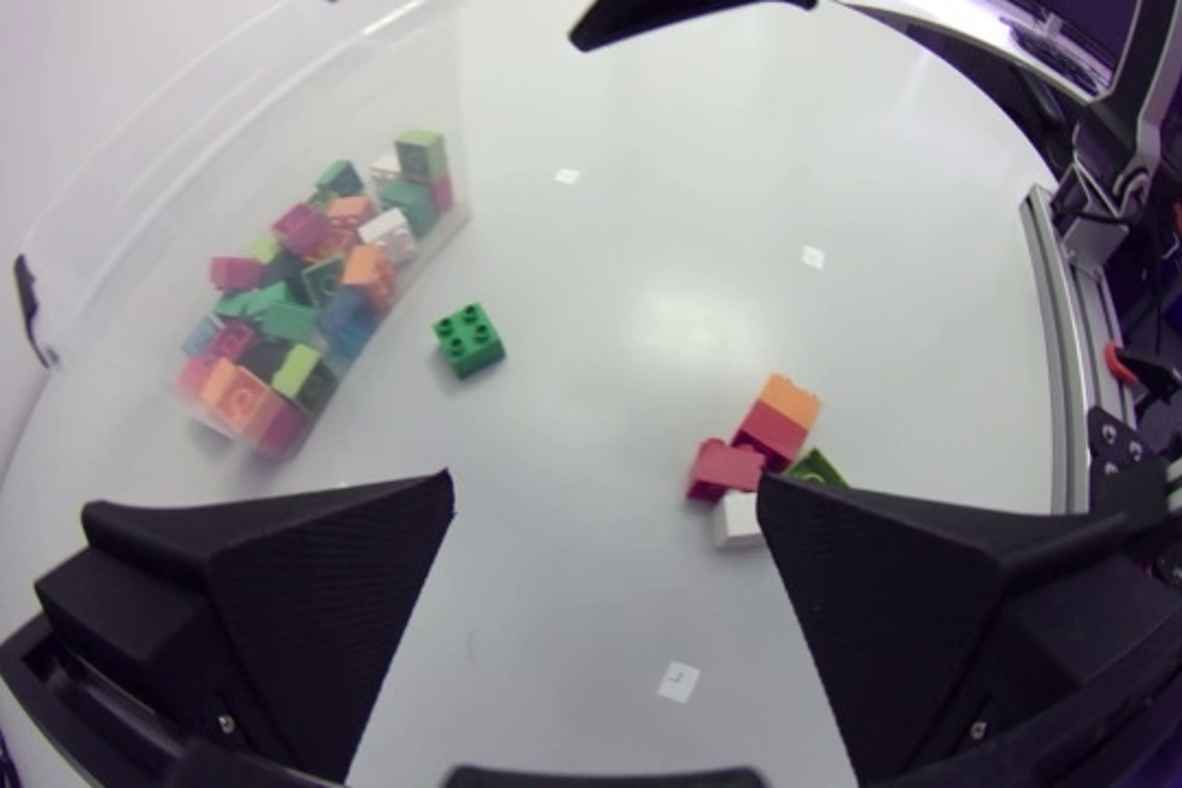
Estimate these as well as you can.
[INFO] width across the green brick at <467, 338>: 1.3in
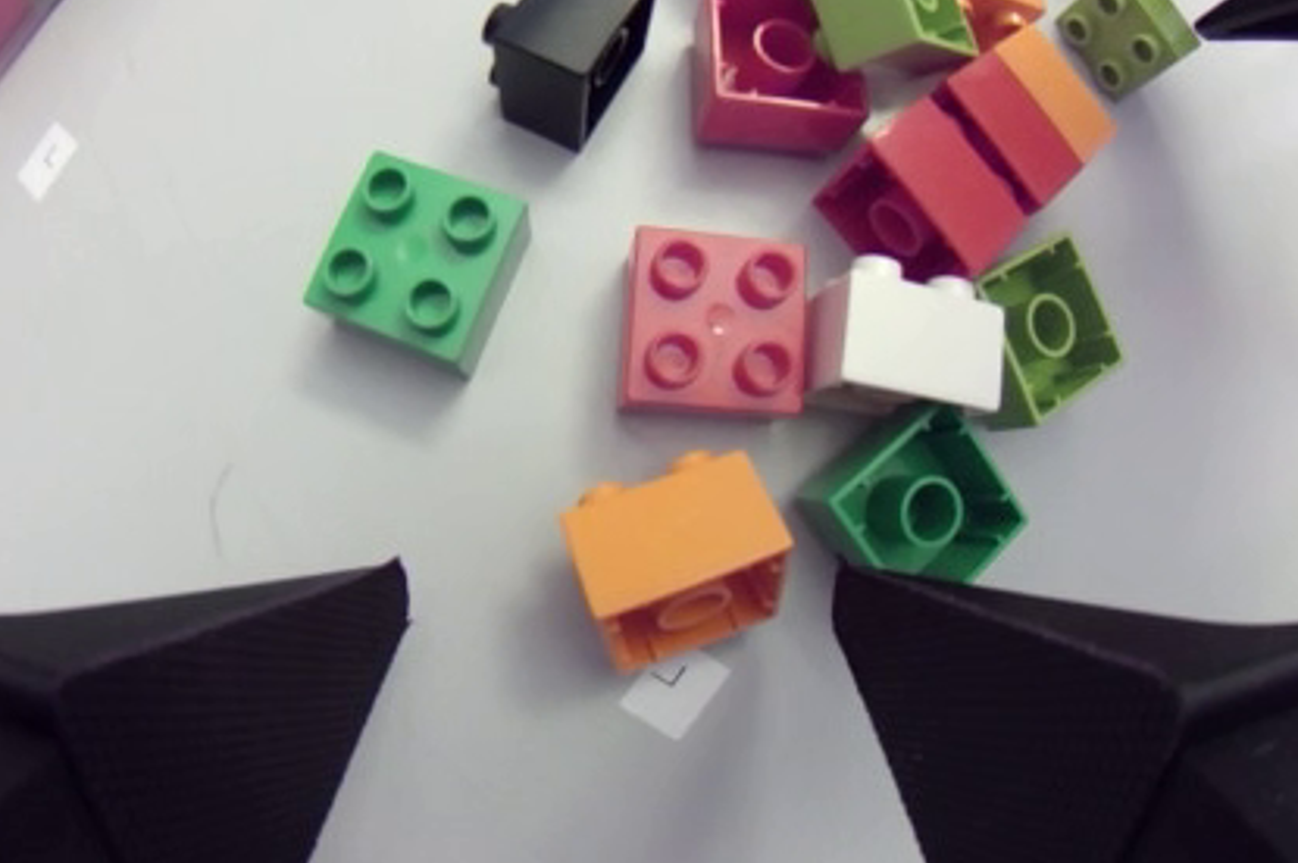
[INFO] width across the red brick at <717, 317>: 1.3in
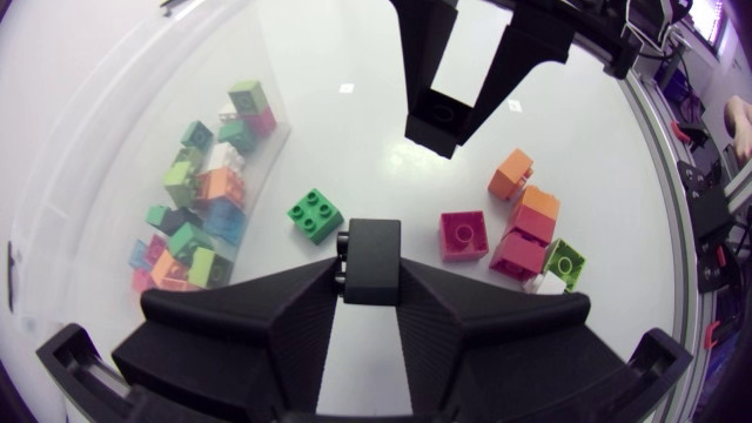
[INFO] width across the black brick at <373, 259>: 0.8in
